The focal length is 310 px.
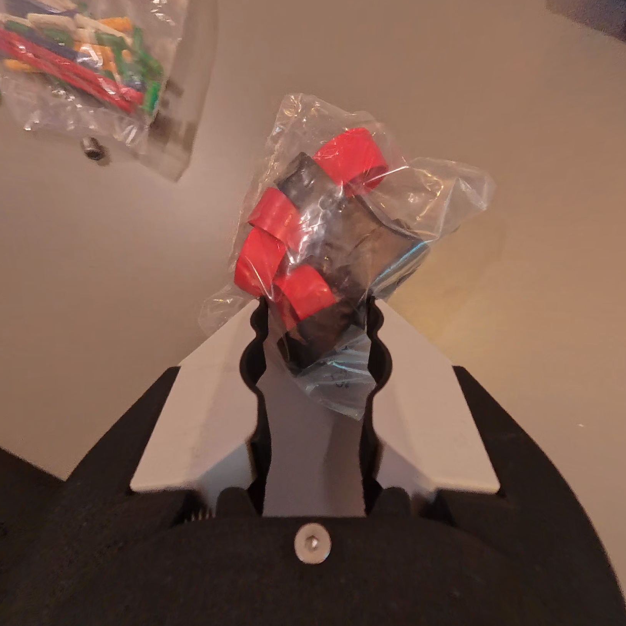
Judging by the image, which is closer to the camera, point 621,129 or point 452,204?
point 452,204

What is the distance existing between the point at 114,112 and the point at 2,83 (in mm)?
99

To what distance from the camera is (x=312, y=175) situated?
13.5 centimetres

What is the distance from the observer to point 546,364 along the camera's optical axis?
0.507 ft

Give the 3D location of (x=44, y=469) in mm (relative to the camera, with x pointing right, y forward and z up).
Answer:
(-176, 201, -103)

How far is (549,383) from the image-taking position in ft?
0.504

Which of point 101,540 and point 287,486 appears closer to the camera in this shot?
point 101,540

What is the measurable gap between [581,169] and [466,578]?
195mm

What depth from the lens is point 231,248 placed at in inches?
7.43

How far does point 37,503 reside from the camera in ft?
0.595

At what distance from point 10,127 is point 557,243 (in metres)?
0.349

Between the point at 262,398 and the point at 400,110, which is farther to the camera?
the point at 400,110

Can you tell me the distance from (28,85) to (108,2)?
75 mm

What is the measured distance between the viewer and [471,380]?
0.282 ft

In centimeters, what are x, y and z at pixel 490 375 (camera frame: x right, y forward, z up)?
(9.4, 15.9, -3.3)

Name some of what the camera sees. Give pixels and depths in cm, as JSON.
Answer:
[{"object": "wheel bag", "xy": [331, 232], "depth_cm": 13.3}]

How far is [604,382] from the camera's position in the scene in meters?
0.149

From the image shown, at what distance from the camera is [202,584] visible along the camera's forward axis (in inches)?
1.69
